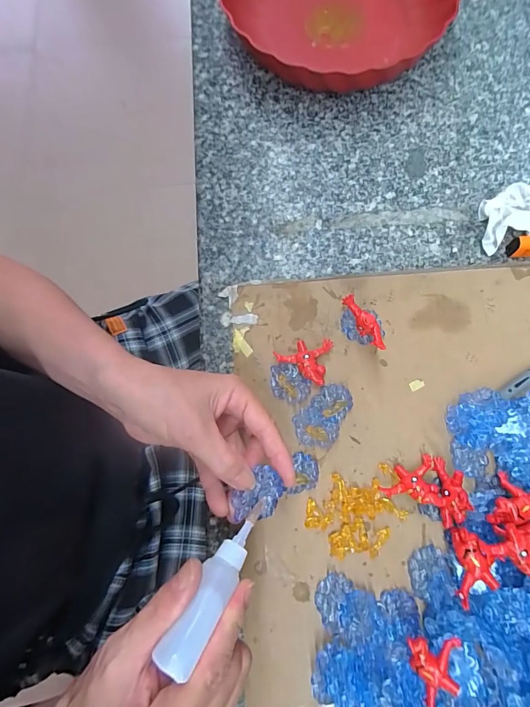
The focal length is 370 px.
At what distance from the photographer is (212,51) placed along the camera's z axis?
40.7cm

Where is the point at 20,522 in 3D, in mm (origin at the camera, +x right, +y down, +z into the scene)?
(-160, 112, 278)

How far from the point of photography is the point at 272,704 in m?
0.28

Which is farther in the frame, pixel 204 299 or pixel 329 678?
pixel 204 299

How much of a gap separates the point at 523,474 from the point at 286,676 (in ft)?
0.77

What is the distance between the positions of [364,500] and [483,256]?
251mm

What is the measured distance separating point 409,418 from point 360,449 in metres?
0.05

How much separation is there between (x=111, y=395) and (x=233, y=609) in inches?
5.89

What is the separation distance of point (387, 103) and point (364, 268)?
19.6 cm

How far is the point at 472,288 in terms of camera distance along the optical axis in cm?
31.4

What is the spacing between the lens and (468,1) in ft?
1.26

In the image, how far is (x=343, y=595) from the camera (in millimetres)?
281

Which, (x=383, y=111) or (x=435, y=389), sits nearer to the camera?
(x=435, y=389)

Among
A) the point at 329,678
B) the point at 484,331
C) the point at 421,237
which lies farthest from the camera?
the point at 421,237

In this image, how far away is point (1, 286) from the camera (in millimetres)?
322

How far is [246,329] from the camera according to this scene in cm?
33.7

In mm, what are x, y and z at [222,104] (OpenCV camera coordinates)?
(-41, -271, 392)

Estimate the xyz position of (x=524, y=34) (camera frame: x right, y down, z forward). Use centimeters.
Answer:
(30.1, -36.7, 36.8)

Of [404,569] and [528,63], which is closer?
[404,569]

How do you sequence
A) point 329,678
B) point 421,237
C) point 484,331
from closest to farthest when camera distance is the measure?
1. point 329,678
2. point 484,331
3. point 421,237

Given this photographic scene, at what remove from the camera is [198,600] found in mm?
205

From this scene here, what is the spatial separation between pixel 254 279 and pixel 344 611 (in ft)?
0.92

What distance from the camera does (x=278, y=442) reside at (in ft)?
0.86
